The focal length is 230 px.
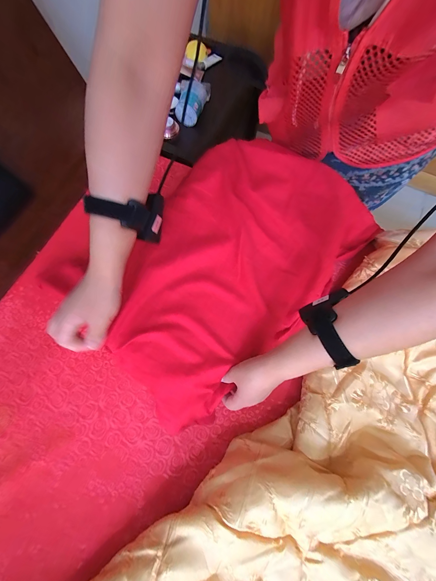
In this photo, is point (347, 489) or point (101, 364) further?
point (101, 364)

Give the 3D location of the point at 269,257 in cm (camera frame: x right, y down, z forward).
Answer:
(8.9, -5.8, 40.3)

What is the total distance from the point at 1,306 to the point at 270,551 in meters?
0.615

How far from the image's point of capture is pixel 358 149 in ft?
1.480

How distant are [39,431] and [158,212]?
432 mm

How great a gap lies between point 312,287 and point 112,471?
0.474 m

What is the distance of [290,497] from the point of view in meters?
0.306

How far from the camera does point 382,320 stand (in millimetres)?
219

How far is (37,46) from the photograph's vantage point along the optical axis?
16.34 inches

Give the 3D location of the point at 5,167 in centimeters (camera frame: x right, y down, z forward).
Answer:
(-39.4, -22.7, 42.9)

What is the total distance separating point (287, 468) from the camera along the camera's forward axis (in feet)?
1.097

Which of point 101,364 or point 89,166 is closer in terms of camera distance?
point 89,166

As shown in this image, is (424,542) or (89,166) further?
(424,542)

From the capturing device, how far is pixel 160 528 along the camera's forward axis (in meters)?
0.334

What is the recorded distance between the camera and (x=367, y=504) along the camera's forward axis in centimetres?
30.8

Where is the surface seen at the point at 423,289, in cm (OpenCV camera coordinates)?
(17.9, -0.1, 20.1)

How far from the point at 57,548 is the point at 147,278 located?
1.483 feet

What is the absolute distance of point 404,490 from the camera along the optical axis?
1.068 feet

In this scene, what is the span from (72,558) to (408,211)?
5.317 ft

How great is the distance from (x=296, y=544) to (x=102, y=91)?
2.013 ft

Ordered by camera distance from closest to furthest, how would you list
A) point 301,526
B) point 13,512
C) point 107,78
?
point 107,78 → point 301,526 → point 13,512

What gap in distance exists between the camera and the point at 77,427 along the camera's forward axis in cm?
41.0

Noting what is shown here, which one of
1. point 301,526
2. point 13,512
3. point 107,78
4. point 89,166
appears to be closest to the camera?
point 107,78
